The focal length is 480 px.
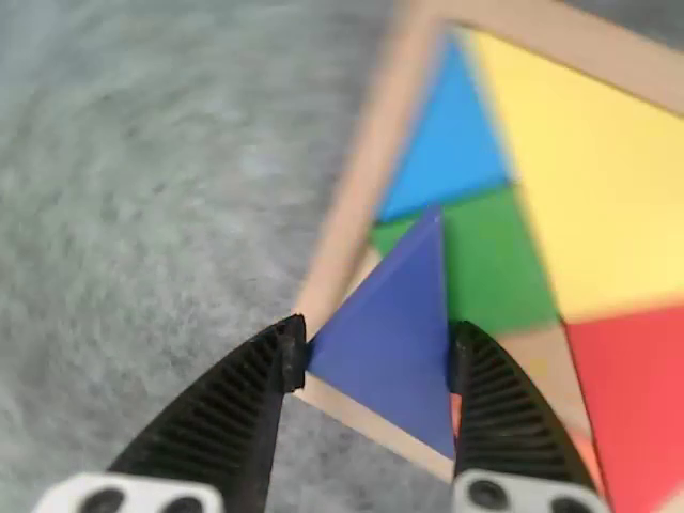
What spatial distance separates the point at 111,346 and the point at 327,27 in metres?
0.135

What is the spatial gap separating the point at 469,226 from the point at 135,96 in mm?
104

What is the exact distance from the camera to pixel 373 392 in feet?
0.438

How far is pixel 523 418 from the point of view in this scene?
92 mm

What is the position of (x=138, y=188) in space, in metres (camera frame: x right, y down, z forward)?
(-0.062, -0.019, 0.152)

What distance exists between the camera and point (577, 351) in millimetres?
154

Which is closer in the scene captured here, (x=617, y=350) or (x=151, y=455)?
(x=151, y=455)

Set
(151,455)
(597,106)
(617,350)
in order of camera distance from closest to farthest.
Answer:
1. (151,455)
2. (597,106)
3. (617,350)

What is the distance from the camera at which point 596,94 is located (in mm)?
126

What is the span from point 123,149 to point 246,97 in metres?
0.043

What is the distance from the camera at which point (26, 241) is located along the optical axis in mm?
166

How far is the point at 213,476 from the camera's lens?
8.0cm

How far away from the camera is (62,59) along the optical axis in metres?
0.138

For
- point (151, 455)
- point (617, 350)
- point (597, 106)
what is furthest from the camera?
point (617, 350)

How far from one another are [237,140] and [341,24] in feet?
0.141

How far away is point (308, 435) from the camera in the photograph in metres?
0.182

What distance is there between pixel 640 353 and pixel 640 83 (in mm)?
80

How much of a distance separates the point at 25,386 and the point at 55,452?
3.6 centimetres

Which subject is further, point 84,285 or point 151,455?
point 84,285

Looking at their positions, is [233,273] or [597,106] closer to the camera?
[597,106]

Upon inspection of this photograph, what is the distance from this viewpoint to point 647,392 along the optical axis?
0.153m

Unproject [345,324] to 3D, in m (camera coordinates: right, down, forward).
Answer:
(0.002, 0.019, 0.125)

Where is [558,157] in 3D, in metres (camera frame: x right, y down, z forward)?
(0.061, -0.026, 0.134)
